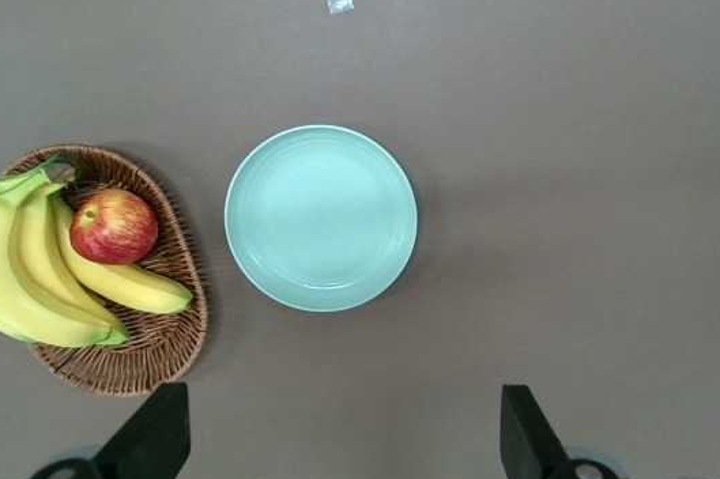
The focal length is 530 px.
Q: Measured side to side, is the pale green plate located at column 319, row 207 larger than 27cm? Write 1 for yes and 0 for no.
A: 0
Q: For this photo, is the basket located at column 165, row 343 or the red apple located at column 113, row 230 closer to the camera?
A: red apple
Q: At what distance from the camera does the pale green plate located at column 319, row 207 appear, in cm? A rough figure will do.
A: 56
